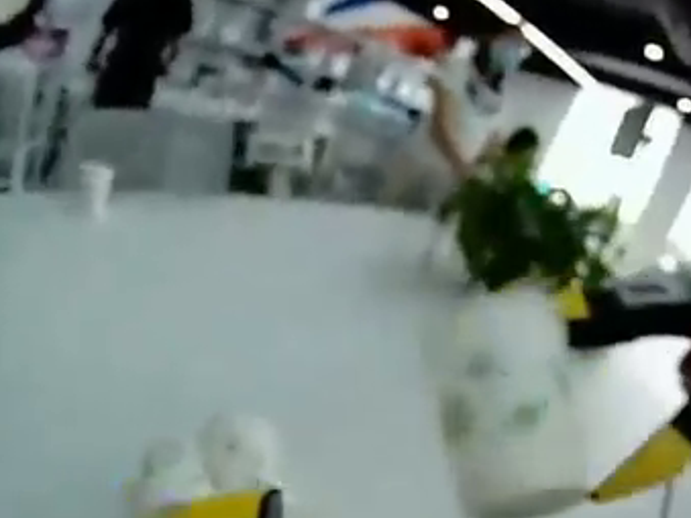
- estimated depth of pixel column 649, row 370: 73.8 centimeters
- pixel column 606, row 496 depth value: 13.0 centimeters
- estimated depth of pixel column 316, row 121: 291.4 centimeters
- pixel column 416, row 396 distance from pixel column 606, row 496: 38.6 centimeters
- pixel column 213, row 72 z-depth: 440.9 centimeters
